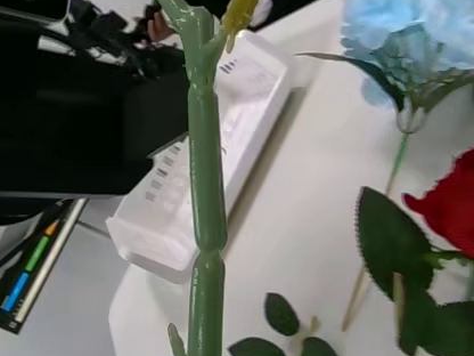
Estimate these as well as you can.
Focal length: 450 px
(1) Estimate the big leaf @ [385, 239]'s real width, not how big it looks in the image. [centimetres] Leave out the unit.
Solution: 3.9
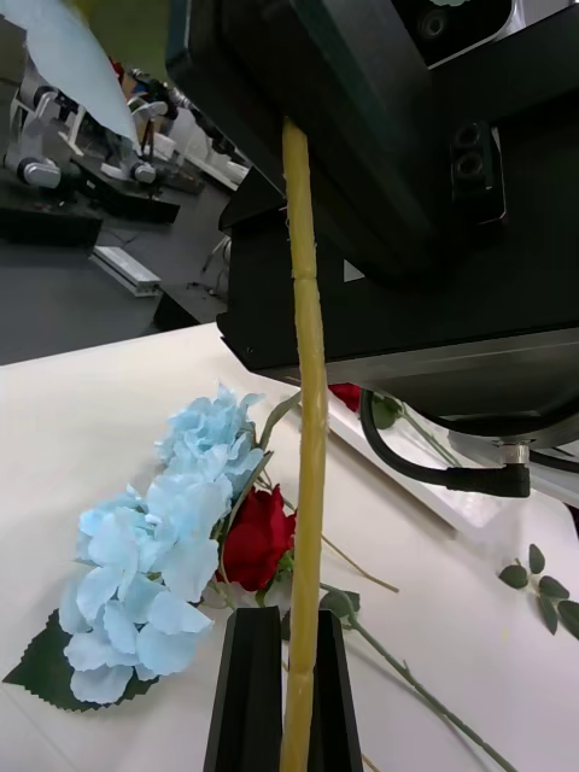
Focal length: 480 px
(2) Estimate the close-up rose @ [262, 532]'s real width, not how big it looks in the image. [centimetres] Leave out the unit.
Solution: 4.9
